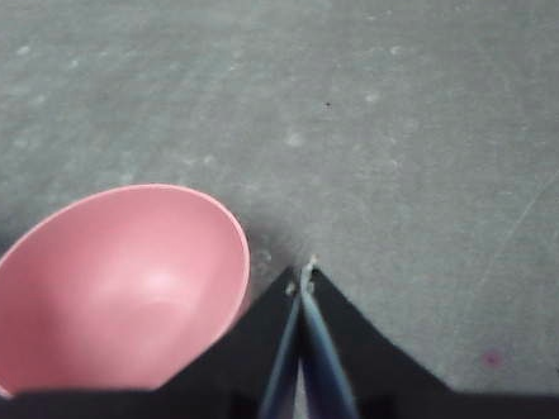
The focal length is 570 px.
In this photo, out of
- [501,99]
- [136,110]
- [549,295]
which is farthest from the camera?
[136,110]

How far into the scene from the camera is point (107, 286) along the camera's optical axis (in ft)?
1.26

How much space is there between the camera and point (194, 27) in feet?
2.13

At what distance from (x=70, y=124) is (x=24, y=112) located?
0.199 feet

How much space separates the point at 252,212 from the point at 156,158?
0.368 ft

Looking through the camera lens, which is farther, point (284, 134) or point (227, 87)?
point (227, 87)

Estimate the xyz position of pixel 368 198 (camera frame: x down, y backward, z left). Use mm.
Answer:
(-9, -435, -68)

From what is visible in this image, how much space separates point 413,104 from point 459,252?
0.17m

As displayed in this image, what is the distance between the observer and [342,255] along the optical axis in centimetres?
40.2

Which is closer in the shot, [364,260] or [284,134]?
[364,260]

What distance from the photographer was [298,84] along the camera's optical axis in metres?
0.55

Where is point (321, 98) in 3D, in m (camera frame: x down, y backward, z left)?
(-0.105, -0.529, -0.039)

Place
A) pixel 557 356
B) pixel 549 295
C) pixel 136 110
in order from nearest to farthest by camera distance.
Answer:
1. pixel 557 356
2. pixel 549 295
3. pixel 136 110

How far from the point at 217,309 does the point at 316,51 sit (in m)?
0.33

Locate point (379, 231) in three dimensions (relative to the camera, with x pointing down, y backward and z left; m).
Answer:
(0.016, -0.411, -0.072)

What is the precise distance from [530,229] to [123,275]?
10.97 inches

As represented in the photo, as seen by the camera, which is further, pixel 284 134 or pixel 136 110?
pixel 136 110

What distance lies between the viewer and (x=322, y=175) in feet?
1.50

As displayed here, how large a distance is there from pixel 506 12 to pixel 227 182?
1.195 ft

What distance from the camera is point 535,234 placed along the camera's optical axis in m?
0.39

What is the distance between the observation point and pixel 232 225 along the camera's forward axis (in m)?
0.34

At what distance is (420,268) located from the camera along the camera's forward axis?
385 millimetres

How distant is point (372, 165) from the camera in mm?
459
